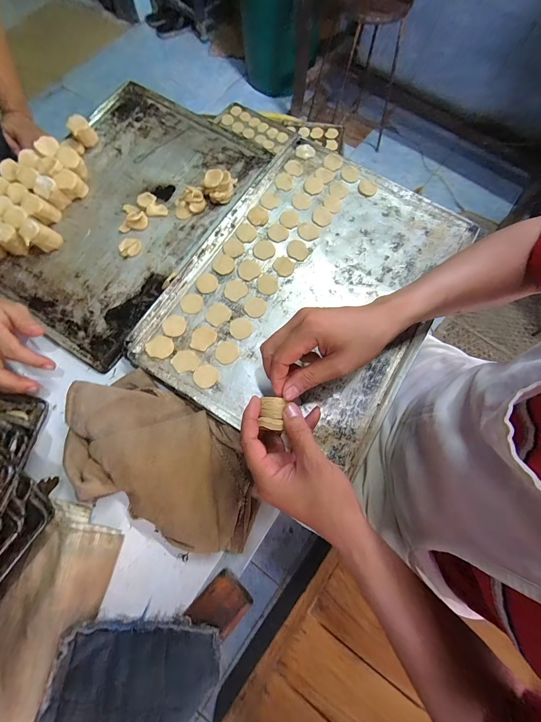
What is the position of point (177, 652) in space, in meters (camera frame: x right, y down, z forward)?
(-0.095, 0.296, 0.311)

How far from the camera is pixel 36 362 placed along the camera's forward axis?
0.38 meters

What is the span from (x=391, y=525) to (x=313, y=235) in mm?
442

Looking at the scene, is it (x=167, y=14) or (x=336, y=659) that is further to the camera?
(x=167, y=14)

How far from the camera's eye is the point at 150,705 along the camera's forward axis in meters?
0.29

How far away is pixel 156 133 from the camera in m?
0.55

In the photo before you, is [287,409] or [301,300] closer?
[287,409]

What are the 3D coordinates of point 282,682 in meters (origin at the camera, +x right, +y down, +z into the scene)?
(0.030, 0.838, 0.799)

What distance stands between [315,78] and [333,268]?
1567mm

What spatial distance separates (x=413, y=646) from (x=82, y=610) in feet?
1.07

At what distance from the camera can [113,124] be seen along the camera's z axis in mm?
545

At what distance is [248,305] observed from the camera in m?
0.43

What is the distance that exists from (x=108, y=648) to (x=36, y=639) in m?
0.07

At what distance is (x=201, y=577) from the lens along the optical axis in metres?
0.35

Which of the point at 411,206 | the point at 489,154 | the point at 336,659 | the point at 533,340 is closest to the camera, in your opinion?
the point at 411,206

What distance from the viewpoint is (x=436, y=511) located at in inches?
11.49

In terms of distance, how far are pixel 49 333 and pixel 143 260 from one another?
169mm

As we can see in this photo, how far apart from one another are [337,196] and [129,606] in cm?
61.9

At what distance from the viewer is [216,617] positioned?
323mm

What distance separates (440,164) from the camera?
1586 mm

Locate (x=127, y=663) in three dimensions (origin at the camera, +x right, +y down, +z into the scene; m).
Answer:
(-0.145, 0.306, 0.310)

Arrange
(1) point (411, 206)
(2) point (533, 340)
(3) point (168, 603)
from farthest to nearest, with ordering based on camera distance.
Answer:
(2) point (533, 340) > (1) point (411, 206) > (3) point (168, 603)
